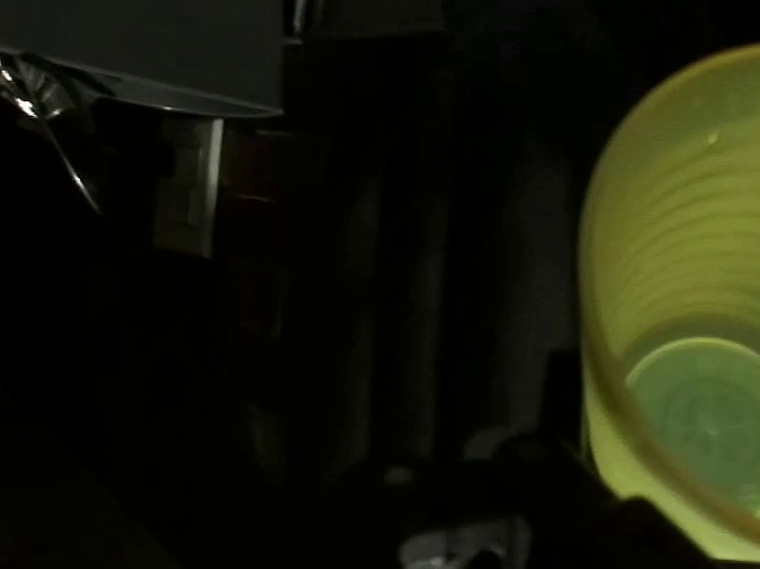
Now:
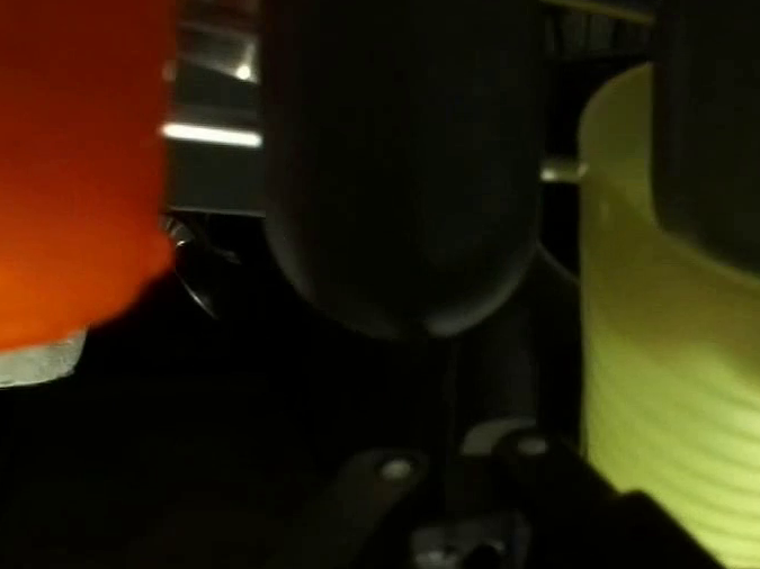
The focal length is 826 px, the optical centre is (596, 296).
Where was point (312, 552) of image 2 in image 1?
on the gripper
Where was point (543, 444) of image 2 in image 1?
on the gripper
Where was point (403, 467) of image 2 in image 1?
on the gripper
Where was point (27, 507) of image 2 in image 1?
out of view
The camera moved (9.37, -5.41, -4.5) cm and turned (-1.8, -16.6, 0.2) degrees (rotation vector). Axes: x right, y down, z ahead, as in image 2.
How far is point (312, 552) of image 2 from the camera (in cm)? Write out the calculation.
Match in image 1: it moves with the camera, so can't triangulate
Depth ≈ 9.6 cm
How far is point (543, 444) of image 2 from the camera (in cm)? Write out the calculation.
Match in image 1: it moves with the camera, so can't triangulate
Depth ≈ 12.1 cm
